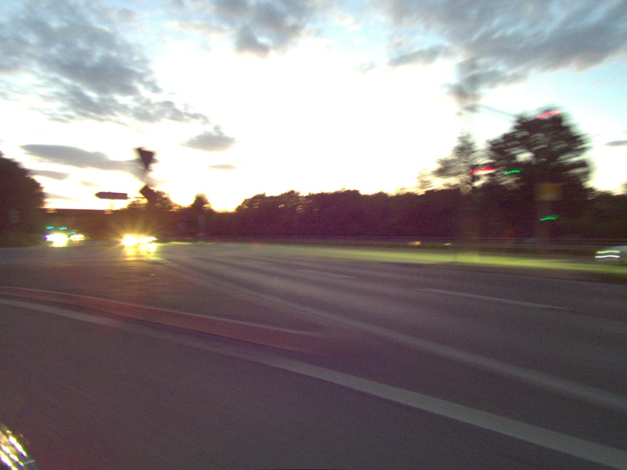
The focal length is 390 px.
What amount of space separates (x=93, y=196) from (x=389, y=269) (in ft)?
129

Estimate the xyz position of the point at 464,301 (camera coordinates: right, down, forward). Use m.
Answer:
(2.91, 1.25, 7.62)

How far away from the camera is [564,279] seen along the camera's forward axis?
401 inches

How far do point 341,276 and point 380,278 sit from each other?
4.42 ft

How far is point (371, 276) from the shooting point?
12210 mm

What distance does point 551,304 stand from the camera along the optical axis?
7.12 meters

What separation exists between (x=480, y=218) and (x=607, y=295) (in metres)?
31.7

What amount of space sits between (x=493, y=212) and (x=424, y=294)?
3025 cm

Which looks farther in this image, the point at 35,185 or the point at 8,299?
the point at 35,185

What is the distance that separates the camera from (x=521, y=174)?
30.6 meters

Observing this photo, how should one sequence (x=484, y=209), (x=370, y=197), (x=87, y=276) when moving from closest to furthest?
(x=87, y=276) < (x=484, y=209) < (x=370, y=197)

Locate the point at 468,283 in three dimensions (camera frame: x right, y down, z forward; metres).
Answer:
(3.87, 1.19, 9.85)

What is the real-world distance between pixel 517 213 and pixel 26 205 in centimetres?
6090

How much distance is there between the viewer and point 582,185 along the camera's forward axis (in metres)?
29.4

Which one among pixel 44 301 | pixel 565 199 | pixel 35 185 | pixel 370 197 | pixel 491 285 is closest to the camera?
pixel 44 301

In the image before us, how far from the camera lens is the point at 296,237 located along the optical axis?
61.9 meters

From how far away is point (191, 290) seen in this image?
8544 mm

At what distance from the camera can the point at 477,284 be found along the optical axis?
9.73 m

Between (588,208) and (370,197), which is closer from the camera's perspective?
(588,208)

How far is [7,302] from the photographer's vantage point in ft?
26.8

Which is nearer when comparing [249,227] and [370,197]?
[370,197]

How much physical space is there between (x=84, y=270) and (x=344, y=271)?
9.15 metres

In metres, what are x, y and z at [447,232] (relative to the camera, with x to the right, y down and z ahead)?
(13.25, -0.23, 39.08)
